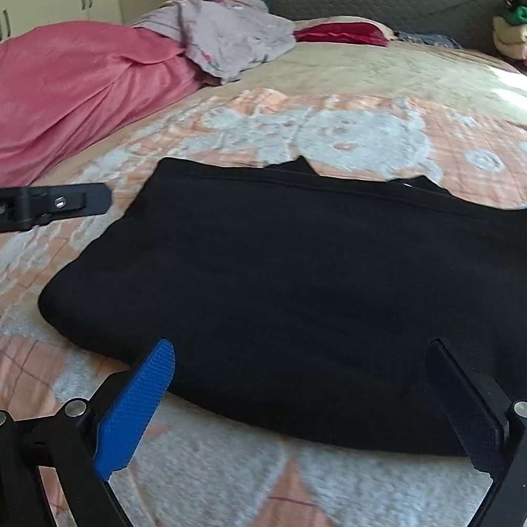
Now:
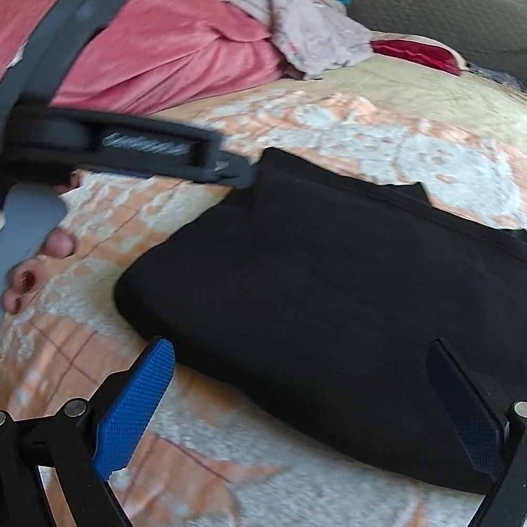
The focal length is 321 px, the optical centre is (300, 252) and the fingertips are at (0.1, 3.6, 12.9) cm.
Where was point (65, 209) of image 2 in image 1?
out of view
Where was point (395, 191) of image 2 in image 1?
[275, 170]
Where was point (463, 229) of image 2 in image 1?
[346, 189]
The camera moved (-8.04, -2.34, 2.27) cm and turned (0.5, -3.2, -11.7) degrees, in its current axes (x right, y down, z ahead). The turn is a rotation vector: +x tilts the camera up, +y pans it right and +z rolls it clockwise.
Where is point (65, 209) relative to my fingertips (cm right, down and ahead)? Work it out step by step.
Match in image 1: out of view, so can't triangulate
Depth ≈ 12.2 cm
Right of the camera ≈ -11.2 cm
Down from the camera ≈ -2.1 cm
Offset = (right, down, depth) - fingertips = (-11.2, -2.1, 12.2) - (0.1, 3.6, 12.9) = (-11.3, -5.7, -0.7) cm
Between the fingers? no
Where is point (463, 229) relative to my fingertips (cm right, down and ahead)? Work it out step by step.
Match in image 1: (346, 189)
Lens distortion: too large to triangulate
Depth ≈ 26.1 cm
Right of the camera ≈ 14.6 cm
Down from the camera ≈ -2.1 cm
Offset = (right, down, depth) - fingertips = (14.6, -2.1, 26.1) - (0.1, 3.6, 12.9) = (14.5, -5.7, 13.2) cm
Between the fingers? no
